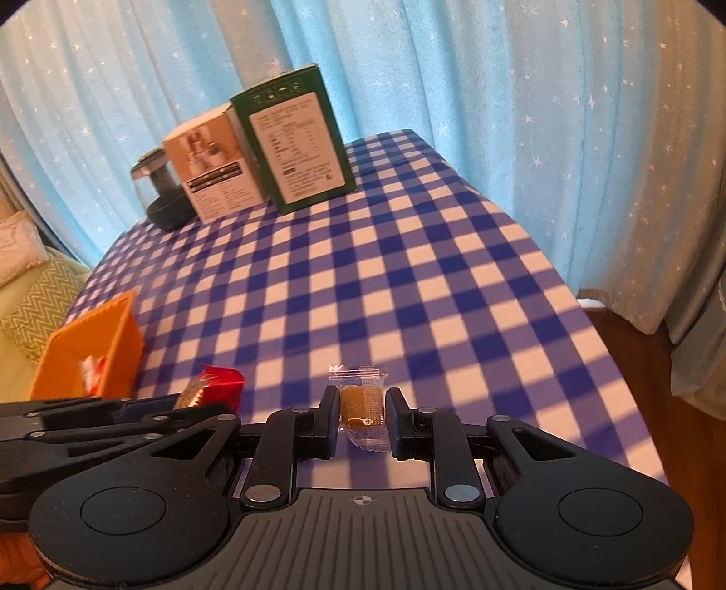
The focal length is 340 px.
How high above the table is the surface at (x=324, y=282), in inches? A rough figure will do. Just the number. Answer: 0
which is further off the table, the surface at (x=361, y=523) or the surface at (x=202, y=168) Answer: surface at (x=361, y=523)
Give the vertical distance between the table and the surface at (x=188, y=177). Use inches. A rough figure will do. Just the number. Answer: 4
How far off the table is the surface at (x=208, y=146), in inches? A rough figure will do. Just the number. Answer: 5
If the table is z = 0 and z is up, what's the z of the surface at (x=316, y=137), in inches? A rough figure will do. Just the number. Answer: 4
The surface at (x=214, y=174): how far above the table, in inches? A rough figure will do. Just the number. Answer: 3
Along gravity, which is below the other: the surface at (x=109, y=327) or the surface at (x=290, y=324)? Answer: surface at (x=290, y=324)
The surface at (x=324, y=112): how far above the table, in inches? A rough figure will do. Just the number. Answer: 5
